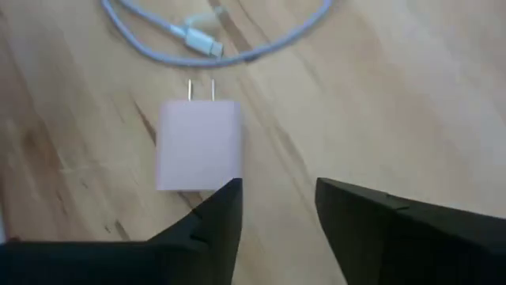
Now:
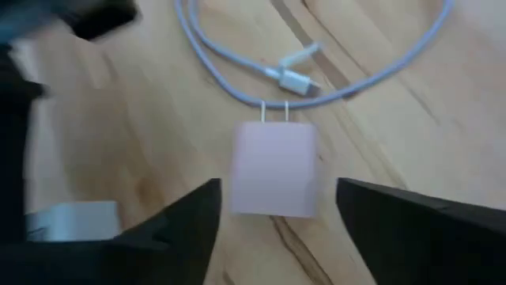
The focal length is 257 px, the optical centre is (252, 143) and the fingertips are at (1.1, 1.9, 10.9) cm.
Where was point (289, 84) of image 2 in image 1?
[195, 43]
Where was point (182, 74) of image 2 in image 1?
[84, 24]
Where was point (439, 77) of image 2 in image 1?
[327, 50]
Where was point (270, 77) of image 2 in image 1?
[176, 35]
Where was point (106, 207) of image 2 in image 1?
out of view
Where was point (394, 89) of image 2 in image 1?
[290, 58]
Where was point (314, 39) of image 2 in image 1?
[221, 2]
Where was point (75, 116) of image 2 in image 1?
out of view
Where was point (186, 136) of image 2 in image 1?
[85, 88]
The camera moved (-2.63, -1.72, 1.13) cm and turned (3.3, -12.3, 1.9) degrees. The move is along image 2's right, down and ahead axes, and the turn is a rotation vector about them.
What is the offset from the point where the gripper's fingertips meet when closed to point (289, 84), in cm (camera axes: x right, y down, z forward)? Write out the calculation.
In image 1: (195, 43)
Lens distortion: small
Without the rotation = (195, 43) rotated by (-3.3, 12.3, -1.9) degrees = (249, 63)
Disparity in x = 249 - 289 = -40 px
Pixels from centre = 249 - 252 = -3 px
Depth = (focal length * move right - pixels from centre * move ahead) / disparity = (257 * (-2.63) - (-3) * 1.13) / (-40) = (-675.91 - (-3.39)) / (-40) = -672.52 / (-40) = 16.8 cm
Right of the camera = (x - centre x) * depth / focal length = (289 - 252) * 16.8 / 257 = 2.4 cm
Down from the camera = (y - centre y) * depth / focal length = (84 - 143) * 16.8 / 257 = -3.9 cm
Offset = (right, down, depth) - fingertips = (2.4, -3.9, 16.8) - (1.1, 1.9, 10.9) = (1.3, -5.8, 5.9) cm
Would closing now pinch that exact spot? no
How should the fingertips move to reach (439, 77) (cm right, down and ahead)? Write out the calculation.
In image 1: (327, 50)
Lens distortion: small
Without the rotation = (327, 50) rotated by (-3.3, 12.3, -1.9) degrees = (386, 55)
Disparity in x = 386 - 439 = -53 px
Pixels from centre = 386 - 252 = 134 px
Depth = (focal length * move right - pixels from centre * move ahead) / disparity = (257 * (-2.63) - 134 * 1.13) / (-53) = (-675.91 - 151.42) / (-53) = -827.33 / (-53) = 15.6 cm
Right of the camera = (x - centre x) * depth / focal length = (439 - 252) * 15.6 / 257 = 11.4 cm
Down from the camera = (y - centre y) * depth / focal length = (77 - 143) * 15.6 / 257 = -4.0 cm
Offset = (right, down, depth) - fingertips = (11.4, -4.0, 15.6) - (1.1, 1.9, 10.9) = (10.3, -5.9, 4.7) cm
Would closing now pinch that exact spot? no
